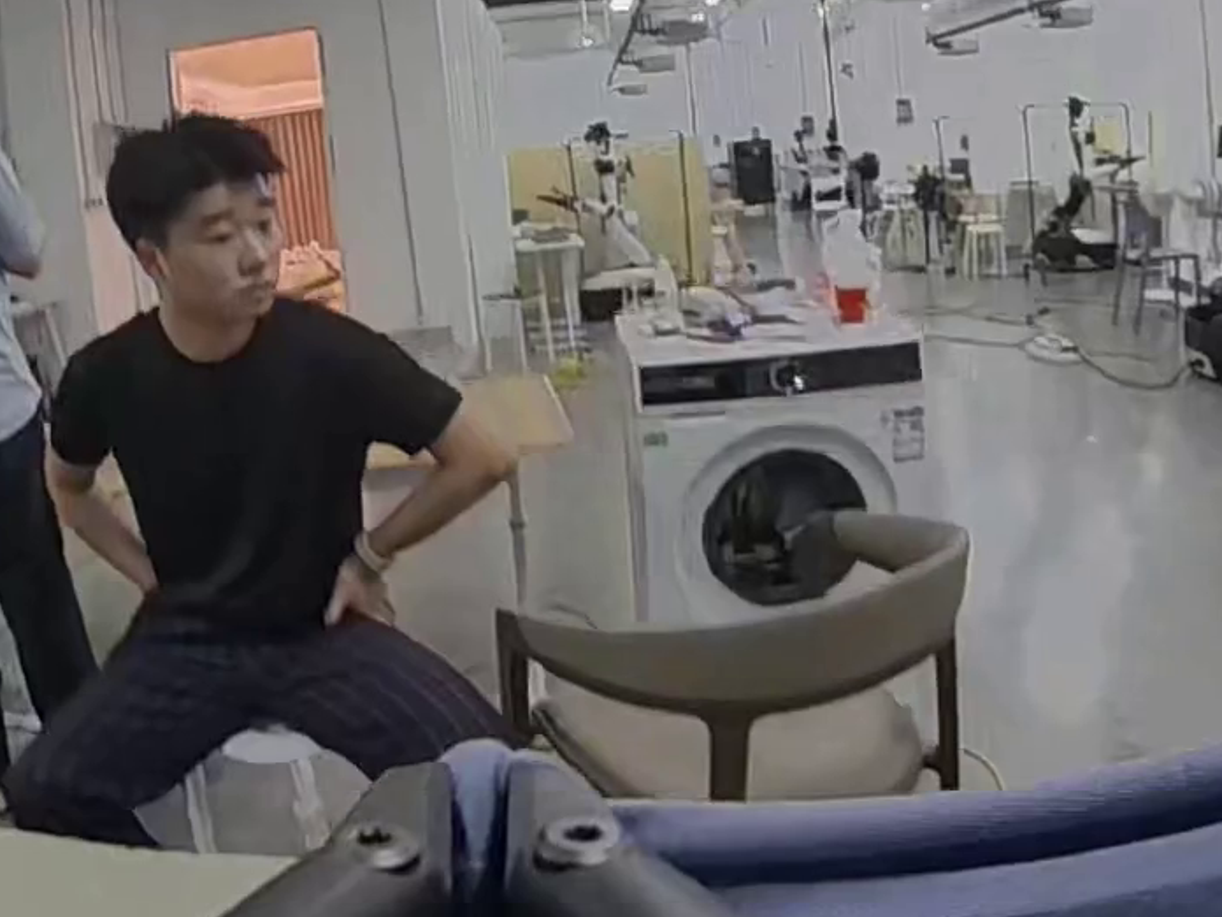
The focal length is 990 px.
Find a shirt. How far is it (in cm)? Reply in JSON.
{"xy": [244, 457], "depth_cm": 135.2}
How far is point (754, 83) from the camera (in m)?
7.461
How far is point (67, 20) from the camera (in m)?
5.978
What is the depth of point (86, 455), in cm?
143.3
